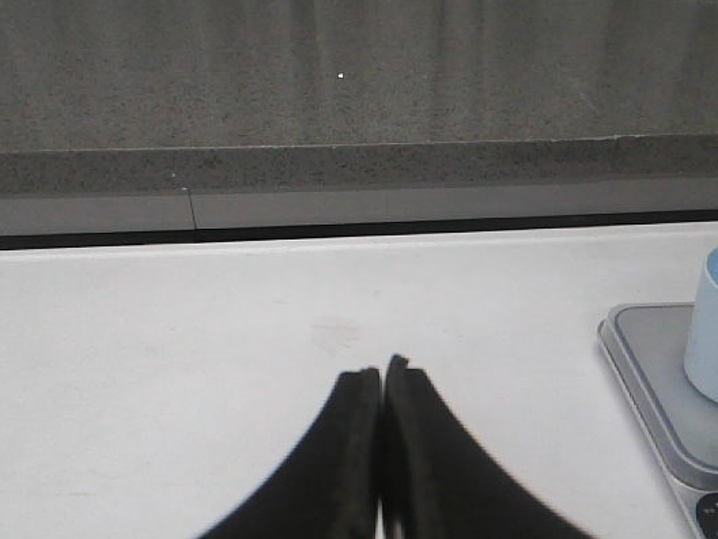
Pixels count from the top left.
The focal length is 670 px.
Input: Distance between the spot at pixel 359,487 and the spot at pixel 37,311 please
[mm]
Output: In the real scene, the spot at pixel 359,487 and the spot at pixel 37,311 are separated by 518 mm, point to point.
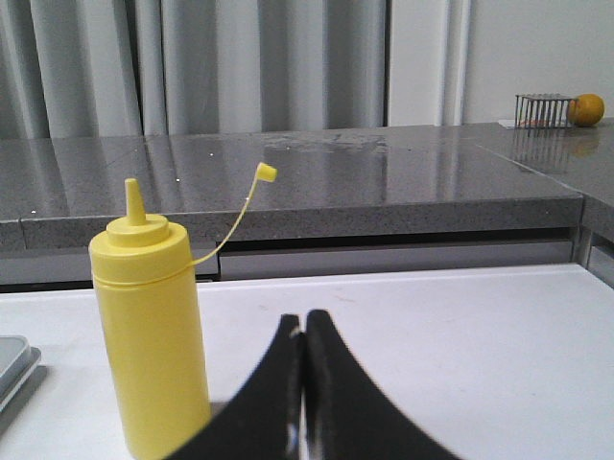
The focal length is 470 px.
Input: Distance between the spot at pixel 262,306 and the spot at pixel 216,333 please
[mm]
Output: In the real scene, the spot at pixel 262,306 and the spot at pixel 216,333 are separated by 68 mm, point to point.
